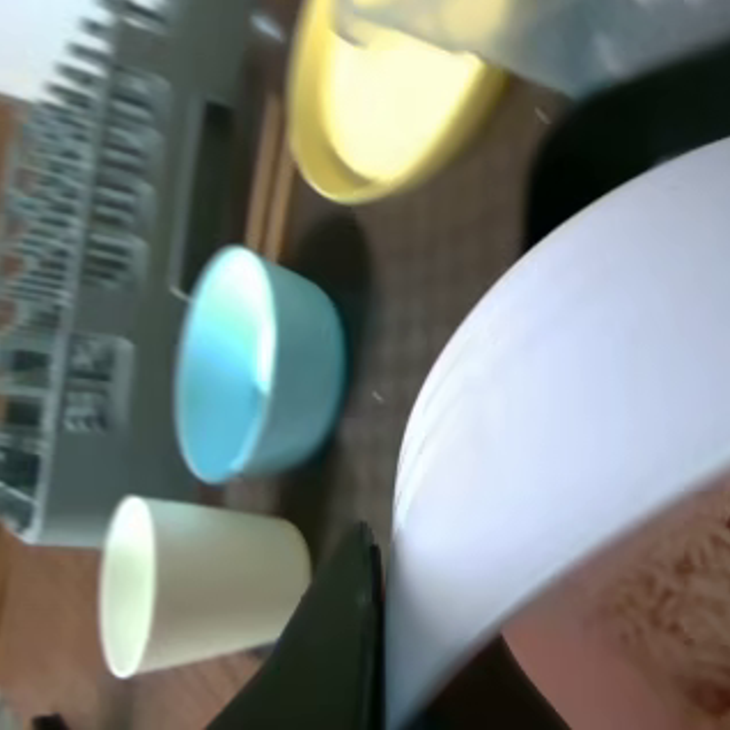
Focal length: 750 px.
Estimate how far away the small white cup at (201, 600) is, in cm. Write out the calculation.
Physical size: about 6.6 cm
Opposite edges: (193, 660), (214, 508)
Size in pixels = sqrt((214 - 193)^2 + (660 - 508)^2) = 153 px
Distance = focal length * physical size / size in pixels = 750 * 6.6 / 153 = 32.4 cm
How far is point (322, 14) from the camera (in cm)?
42.0
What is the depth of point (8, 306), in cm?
88.7
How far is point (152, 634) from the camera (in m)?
0.306
